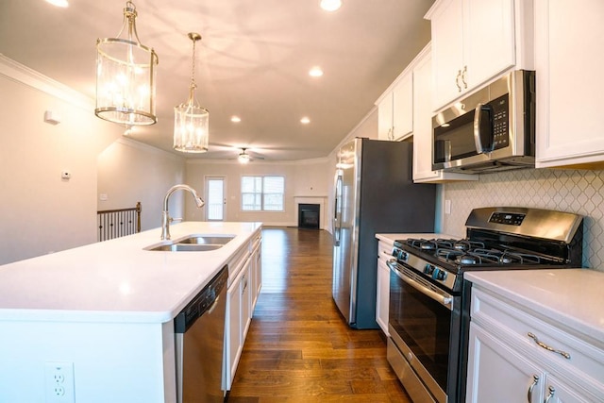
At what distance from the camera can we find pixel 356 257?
245 centimetres

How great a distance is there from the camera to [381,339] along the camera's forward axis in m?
2.39

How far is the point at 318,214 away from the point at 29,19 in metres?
8.57

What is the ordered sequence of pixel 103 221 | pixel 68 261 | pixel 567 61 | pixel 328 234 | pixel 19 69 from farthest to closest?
pixel 328 234 → pixel 103 221 → pixel 19 69 → pixel 68 261 → pixel 567 61

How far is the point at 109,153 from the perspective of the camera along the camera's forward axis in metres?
5.96

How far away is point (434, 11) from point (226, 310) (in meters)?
2.32

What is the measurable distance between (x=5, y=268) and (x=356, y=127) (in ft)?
16.6

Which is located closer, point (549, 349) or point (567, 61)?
point (549, 349)

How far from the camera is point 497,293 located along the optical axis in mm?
1063

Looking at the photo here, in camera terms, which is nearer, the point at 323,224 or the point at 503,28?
the point at 503,28

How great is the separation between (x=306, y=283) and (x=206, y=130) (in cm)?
239

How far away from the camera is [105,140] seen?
4434 millimetres

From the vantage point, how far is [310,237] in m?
7.86

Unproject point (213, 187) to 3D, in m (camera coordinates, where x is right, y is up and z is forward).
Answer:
(-3.45, 0.55, 10.49)

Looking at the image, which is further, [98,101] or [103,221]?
[103,221]

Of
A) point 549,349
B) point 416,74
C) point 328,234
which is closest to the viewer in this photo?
point 549,349

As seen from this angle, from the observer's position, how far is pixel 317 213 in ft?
33.0

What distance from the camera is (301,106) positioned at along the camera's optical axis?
419cm

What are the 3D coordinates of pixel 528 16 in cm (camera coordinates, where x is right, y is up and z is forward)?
(105, 86, 125)

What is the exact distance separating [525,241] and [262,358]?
194cm

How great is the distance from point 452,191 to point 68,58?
4.08 m

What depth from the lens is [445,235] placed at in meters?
2.38

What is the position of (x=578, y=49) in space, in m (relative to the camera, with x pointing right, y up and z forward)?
(1.08, 0.59, 1.05)
